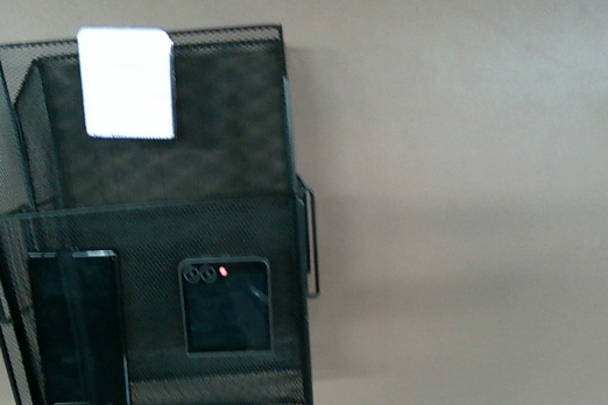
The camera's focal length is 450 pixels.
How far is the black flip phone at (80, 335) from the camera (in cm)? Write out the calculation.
Physical size ≈ 7.2 cm
Edge pixels: (38, 340), (122, 332)
Size in the image = √((122 − 38)² + (340 − 332)²) = 84 px
Depth = focal length × physical size ÷ size in the image = 450 × 7.2 ÷ 84 = 38.6 cm
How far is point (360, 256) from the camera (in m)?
0.501
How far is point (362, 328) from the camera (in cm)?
52.4
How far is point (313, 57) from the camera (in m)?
0.447
